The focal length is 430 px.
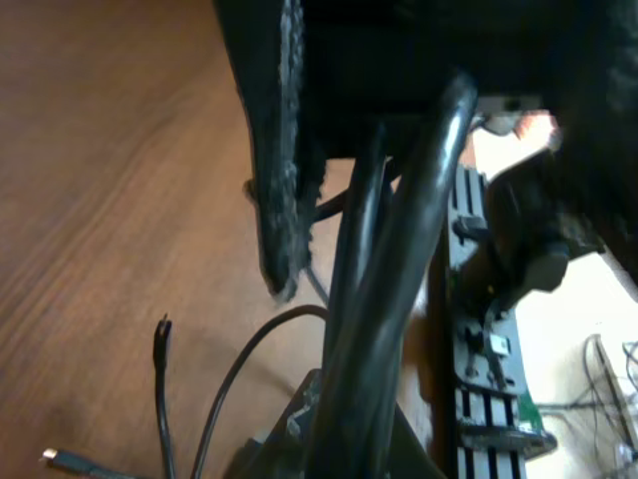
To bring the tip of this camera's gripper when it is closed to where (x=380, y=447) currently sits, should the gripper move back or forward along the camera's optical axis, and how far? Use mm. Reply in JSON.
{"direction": "back", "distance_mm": 33}

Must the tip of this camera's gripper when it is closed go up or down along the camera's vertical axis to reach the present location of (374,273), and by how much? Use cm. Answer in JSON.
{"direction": "up", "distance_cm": 2.8}

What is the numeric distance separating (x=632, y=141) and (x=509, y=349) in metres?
0.329

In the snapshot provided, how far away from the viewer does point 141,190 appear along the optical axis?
0.417m

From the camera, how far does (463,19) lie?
0.401 feet

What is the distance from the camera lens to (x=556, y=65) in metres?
0.126

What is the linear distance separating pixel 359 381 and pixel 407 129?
0.096m

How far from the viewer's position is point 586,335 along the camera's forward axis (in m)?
1.528

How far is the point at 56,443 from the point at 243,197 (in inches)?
9.92

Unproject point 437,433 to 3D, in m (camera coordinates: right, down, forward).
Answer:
(0.097, 0.158, 0.345)

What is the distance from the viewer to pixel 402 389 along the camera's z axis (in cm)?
36.0

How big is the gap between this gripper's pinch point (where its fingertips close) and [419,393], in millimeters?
295

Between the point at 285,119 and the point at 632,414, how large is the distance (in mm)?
1684

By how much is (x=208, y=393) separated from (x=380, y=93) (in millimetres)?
263

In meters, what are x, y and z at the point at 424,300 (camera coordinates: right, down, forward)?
(0.106, 0.060, 0.424)

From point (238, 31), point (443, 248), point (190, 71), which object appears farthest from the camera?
point (190, 71)

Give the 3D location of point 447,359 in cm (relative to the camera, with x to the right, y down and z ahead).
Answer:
(11.5, 10.7, 37.6)

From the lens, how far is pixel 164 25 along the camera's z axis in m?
0.594

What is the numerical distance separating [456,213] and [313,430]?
442 millimetres

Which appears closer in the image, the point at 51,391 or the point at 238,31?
the point at 238,31

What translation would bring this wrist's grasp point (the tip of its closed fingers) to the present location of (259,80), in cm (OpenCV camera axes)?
(-1.9, -6.9, 0.1)

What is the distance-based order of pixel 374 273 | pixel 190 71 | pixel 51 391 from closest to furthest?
pixel 374 273
pixel 51 391
pixel 190 71

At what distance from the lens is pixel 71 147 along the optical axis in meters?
0.428

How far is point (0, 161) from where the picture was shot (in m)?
0.398

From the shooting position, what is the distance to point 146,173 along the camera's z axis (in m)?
0.432

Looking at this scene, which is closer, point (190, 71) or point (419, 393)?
point (419, 393)

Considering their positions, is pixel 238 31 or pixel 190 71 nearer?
pixel 238 31
